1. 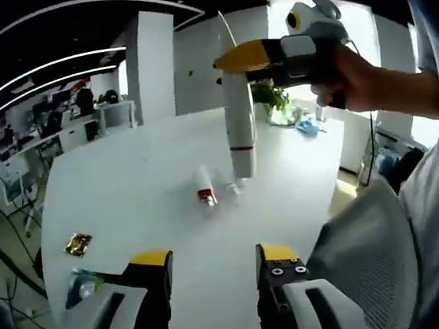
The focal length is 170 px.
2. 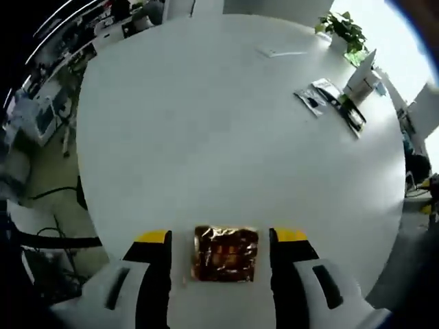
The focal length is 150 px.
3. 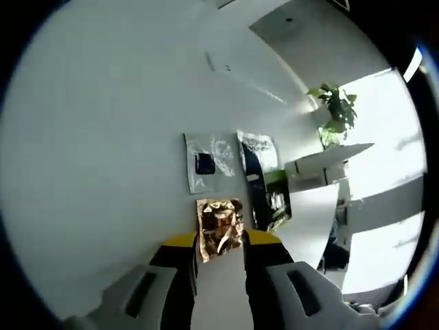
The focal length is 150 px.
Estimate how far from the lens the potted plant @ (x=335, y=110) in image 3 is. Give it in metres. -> Around 0.656 metres.
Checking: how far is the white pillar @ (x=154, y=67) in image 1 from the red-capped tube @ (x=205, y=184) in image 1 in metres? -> Approximately 2.903 metres.
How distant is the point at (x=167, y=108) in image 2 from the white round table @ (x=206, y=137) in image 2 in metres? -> Looks like 0.076 metres.
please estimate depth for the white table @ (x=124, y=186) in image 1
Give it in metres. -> Close to 0.422 metres.
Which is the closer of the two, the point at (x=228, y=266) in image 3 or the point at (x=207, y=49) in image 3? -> the point at (x=228, y=266) in image 3
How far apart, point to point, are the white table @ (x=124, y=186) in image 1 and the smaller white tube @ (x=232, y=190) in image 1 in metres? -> They're about 0.303 metres apart.
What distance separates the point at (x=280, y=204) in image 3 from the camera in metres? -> I'd say 0.221 metres.
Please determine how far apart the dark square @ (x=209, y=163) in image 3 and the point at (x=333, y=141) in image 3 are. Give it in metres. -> Close to 1.148 metres.
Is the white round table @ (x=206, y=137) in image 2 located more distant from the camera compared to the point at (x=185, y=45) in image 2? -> no
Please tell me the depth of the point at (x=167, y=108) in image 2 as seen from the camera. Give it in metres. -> Roughly 0.185 metres from the viewpoint.
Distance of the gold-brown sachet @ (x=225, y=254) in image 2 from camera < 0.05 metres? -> no
